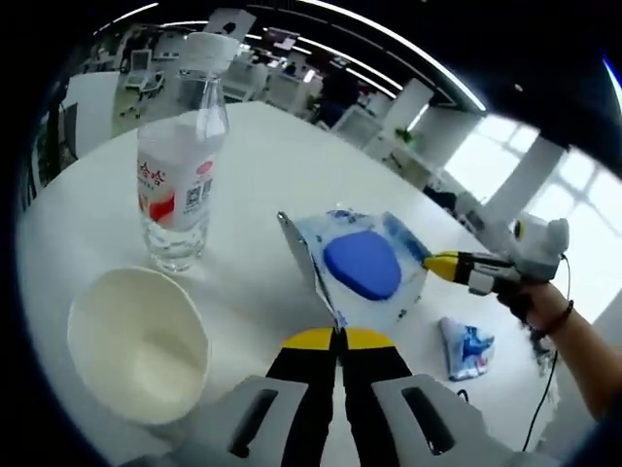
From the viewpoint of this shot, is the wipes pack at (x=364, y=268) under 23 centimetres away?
yes

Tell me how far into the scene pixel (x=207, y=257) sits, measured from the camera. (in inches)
About 6.8 inches.

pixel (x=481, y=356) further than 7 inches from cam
yes

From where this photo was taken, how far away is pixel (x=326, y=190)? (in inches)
That's 15.4 inches.

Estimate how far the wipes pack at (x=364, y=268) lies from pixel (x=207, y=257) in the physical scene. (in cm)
Approximately 14.8 centimetres.

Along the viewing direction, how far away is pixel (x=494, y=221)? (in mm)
Close to 2273 millimetres.

